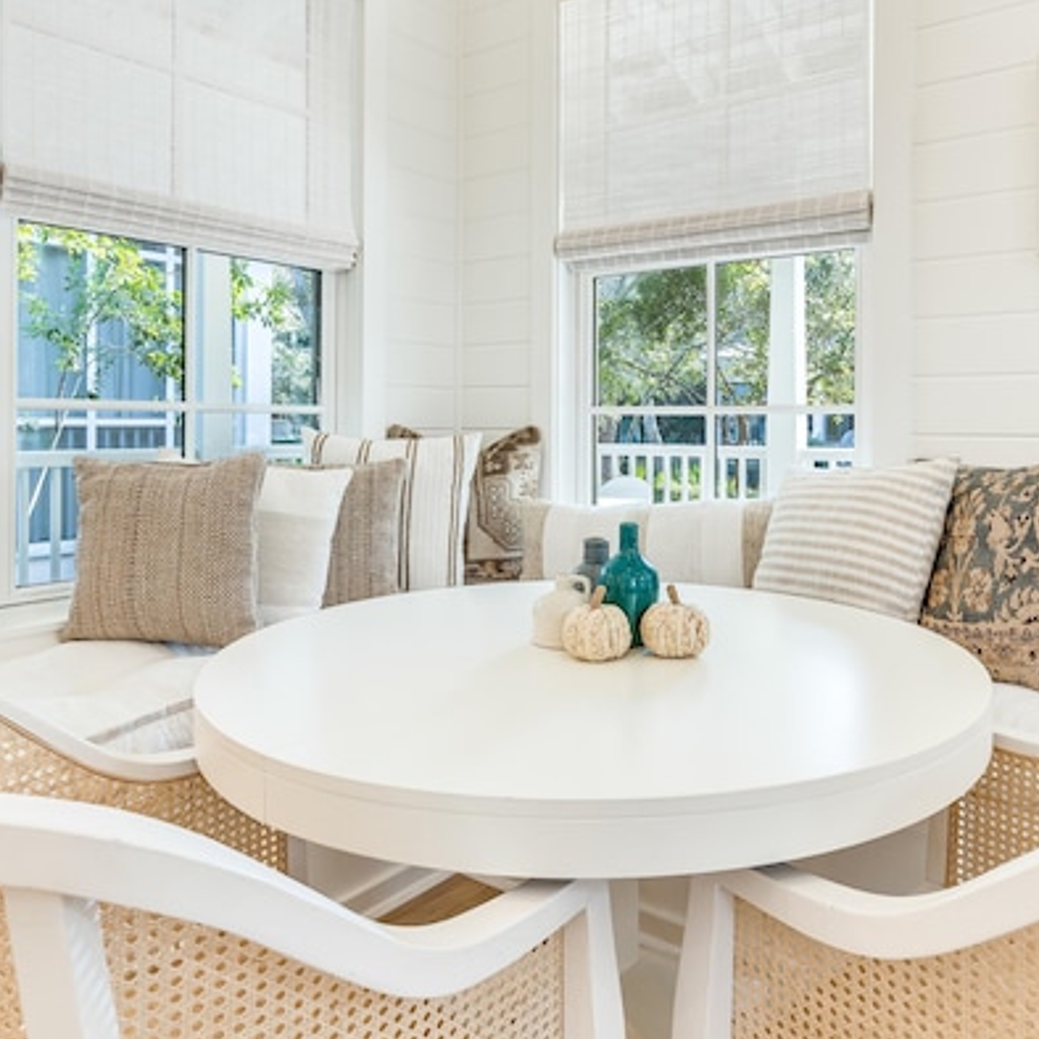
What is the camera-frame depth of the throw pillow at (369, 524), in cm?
252.5
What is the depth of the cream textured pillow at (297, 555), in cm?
234.4
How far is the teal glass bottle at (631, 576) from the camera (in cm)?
144.5
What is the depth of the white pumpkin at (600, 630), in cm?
133.9
